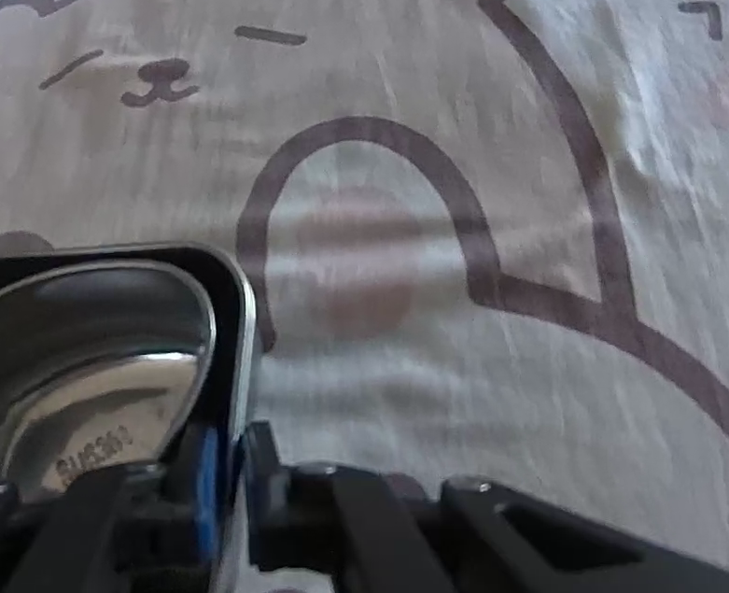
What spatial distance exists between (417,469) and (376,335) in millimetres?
46

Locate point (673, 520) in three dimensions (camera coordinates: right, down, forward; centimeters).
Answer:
(9.5, 6.6, 18.6)

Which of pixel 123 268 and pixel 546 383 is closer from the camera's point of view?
pixel 123 268

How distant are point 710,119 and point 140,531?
0.826 ft

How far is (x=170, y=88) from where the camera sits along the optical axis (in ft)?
0.952

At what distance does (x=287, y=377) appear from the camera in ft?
0.727

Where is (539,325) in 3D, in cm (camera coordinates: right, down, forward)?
(5.7, 0.9, 21.9)

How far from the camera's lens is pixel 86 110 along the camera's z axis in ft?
0.962

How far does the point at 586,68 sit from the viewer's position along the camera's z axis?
26.2cm

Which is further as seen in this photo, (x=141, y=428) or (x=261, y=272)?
(x=261, y=272)

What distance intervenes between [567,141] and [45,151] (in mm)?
224

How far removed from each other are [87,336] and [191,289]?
0.036 metres

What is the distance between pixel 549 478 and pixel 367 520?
131 mm

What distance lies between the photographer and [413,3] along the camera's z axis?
29.3 cm

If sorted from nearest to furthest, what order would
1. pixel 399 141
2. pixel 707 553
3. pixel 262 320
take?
1. pixel 707 553
2. pixel 262 320
3. pixel 399 141

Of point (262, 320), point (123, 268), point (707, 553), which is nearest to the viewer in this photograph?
point (123, 268)

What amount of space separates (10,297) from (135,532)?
107 millimetres

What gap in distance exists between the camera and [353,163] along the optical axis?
0.844 ft

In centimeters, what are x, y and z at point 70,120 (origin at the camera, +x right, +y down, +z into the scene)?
(-13.4, -8.2, 29.3)

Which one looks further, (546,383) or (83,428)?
(546,383)

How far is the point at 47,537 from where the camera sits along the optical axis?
0.229ft

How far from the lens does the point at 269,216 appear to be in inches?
9.90

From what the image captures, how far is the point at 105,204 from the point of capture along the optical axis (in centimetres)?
26.7
